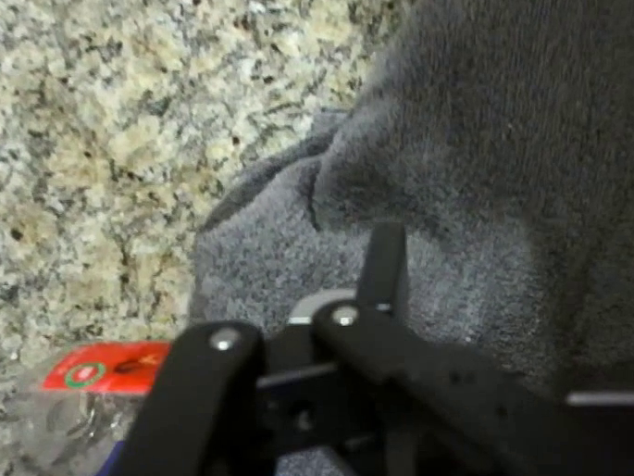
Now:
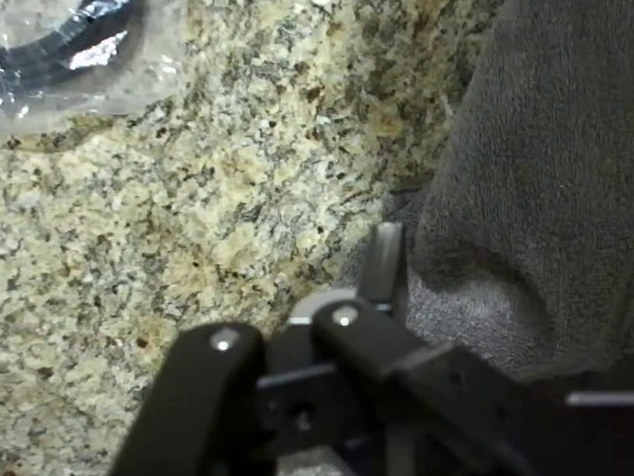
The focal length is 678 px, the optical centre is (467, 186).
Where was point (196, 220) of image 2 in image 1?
[94, 102]
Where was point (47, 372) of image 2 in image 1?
out of view
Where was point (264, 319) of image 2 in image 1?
[157, 234]
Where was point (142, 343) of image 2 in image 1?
[16, 234]
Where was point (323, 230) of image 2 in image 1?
[239, 141]
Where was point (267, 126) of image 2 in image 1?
[190, 3]
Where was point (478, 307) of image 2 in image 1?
hidden
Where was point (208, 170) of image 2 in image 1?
[115, 45]
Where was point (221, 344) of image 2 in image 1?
on the gripper
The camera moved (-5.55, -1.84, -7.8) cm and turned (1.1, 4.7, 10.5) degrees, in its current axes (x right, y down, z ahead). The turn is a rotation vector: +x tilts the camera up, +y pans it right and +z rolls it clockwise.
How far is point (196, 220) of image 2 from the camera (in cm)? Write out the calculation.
Match in image 1: (94, 102)
Lens distortion: small
Corrected for the turn = (94, 102) rotated by (-1.1, -4.7, -10.5) degrees = (10, 189)
Parallax in x = 10 - 196 = -186 px
Pixels from centre = 10 - 467 = -457 px
Depth = (focal length × move right - pixels from centre × move ahead) / parallax = (678 × (-5.55) - (-457) × (-7.8)) / (-186) = (-3762.9 - 3564.6) / (-186) = -7327.5 / (-186) = 39.4 cm
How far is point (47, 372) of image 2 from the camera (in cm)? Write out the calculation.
Match in image 1: out of view, so can't triangulate
Estimated depth ≈ 40.3 cm
